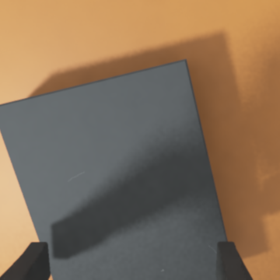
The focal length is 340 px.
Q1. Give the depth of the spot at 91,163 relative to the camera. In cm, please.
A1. roughly 15.6 centimetres

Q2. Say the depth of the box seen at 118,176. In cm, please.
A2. roughly 15.6 centimetres

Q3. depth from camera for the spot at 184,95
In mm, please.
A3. roughly 144 millimetres

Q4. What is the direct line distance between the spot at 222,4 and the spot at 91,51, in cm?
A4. roughly 6.9 centimetres

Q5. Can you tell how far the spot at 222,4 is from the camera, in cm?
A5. roughly 16.6 centimetres

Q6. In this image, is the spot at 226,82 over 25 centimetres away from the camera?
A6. no

